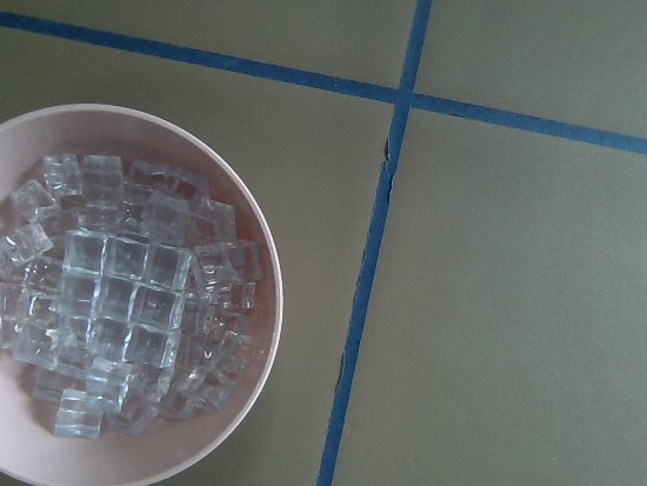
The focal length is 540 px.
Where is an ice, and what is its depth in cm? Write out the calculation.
Position in the image: (77, 420)
Edge pixels: (76, 437), (82, 391)
Size in pixels = sqrt((82 - 76)^2 + (437 - 391)^2) = 46 px
Actual size ≈ 2.7 cm
Distance = focal length * actual size / size in pixels = 540 * 2.7 / 46 = 31.7 cm
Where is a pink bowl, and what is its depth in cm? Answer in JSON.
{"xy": [1, 426], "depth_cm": 30.9}
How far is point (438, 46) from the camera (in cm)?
37.0
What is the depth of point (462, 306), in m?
0.373
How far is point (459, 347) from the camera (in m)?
0.374
